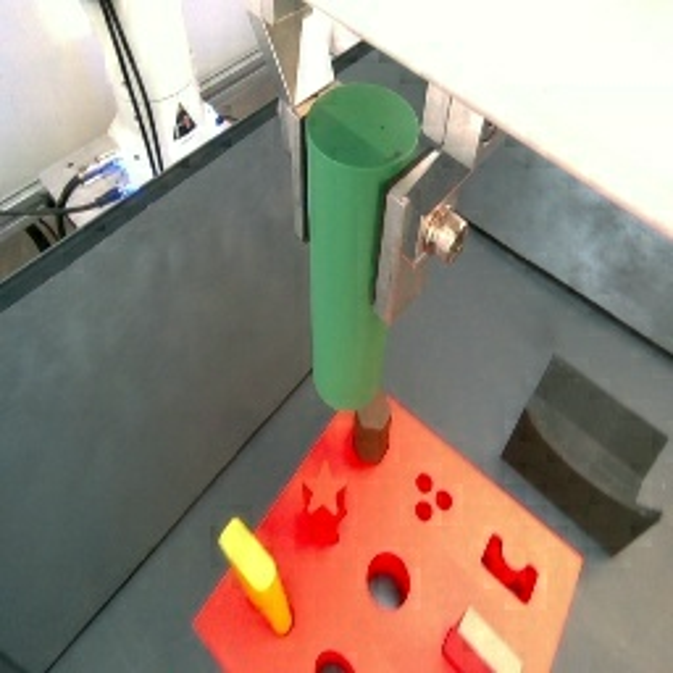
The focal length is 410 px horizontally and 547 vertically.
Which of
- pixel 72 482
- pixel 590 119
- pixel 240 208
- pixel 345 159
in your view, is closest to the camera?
pixel 590 119

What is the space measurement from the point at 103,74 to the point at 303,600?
2.762 feet

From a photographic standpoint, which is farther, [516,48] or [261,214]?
[261,214]

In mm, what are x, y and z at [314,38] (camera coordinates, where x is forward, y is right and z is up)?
(127, -4, 70)

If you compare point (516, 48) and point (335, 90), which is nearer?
point (516, 48)

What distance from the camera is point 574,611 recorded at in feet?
1.212

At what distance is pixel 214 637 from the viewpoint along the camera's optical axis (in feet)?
1.052

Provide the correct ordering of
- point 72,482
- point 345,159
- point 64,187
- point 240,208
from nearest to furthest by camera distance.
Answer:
point 345,159 < point 72,482 < point 240,208 < point 64,187

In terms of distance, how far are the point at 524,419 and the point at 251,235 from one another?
314 mm

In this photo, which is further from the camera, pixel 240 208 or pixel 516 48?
pixel 240 208

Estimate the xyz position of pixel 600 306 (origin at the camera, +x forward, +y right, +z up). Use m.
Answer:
(0.526, 0.351, 0.032)

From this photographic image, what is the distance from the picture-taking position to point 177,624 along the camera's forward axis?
0.371 m

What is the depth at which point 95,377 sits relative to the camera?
0.370m

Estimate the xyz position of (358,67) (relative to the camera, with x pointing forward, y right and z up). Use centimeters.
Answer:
(53.5, 4.0, 26.7)

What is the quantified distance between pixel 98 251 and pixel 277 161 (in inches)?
8.01

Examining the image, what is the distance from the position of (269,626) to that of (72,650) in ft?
0.620

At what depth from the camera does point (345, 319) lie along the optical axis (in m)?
0.156

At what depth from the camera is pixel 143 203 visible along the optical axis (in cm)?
44.8

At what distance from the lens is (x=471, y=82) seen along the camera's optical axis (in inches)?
2.92

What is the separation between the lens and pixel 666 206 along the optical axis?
0.201 ft

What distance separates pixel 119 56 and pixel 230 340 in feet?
0.961

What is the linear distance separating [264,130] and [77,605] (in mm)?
400

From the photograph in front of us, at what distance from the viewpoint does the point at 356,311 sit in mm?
154
